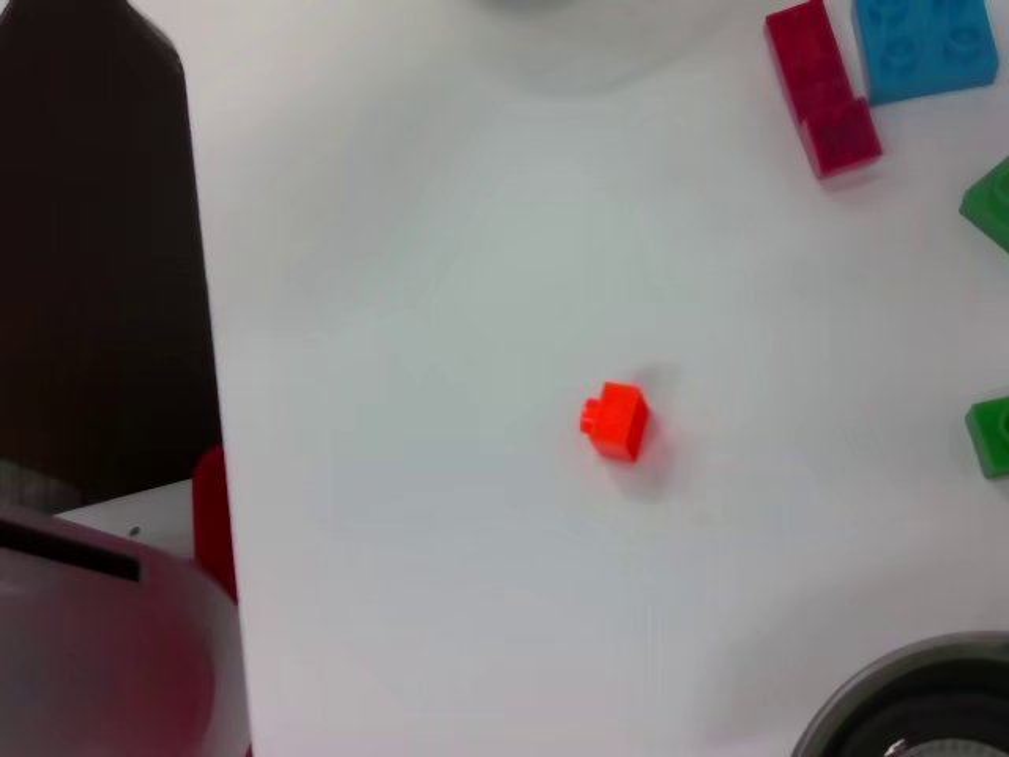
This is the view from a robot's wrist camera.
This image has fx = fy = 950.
Query: Does the red block at (615, 418) measure less than 37 millimetres from side to side? Yes or no?
Result: Yes
